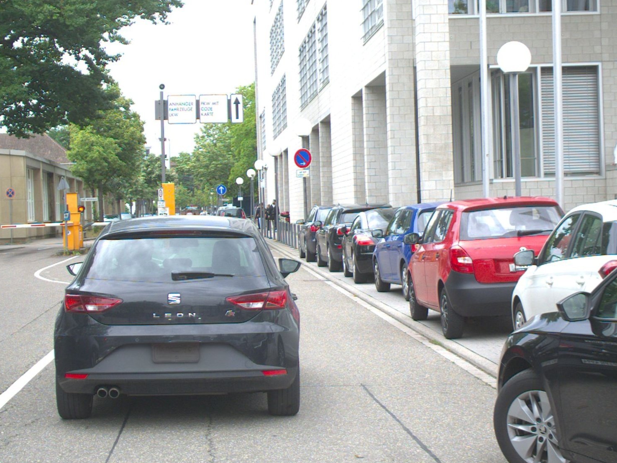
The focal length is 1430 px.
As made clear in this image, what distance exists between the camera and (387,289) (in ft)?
78.4

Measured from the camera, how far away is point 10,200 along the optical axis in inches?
3087

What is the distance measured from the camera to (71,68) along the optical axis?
62.0 meters

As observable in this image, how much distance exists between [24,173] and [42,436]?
232 ft

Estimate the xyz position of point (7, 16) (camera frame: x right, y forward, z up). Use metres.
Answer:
(-12.27, 58.21, 8.73)

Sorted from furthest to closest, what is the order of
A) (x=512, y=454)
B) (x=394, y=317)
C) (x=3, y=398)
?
(x=394, y=317) → (x=3, y=398) → (x=512, y=454)

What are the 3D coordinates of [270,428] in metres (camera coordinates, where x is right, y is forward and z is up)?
(-0.26, 9.61, -1.31)

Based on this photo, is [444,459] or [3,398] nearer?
[444,459]

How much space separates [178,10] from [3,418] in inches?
2104

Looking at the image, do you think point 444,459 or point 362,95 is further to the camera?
point 362,95

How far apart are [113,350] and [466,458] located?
235 cm

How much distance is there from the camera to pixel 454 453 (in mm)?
8753

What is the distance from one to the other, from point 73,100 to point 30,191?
1811 cm

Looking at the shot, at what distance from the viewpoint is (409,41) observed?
120ft

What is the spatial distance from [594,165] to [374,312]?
19.2 meters

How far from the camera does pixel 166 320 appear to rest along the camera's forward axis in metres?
9.24

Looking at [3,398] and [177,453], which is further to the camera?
[3,398]

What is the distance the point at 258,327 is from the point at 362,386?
9.06 ft

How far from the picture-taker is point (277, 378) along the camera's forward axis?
934cm

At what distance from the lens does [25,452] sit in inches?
343

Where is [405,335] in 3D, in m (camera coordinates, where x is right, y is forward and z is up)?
(1.11, 16.34, -1.17)

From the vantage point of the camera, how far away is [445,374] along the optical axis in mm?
12791

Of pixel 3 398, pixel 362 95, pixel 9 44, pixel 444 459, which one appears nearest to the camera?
pixel 444 459
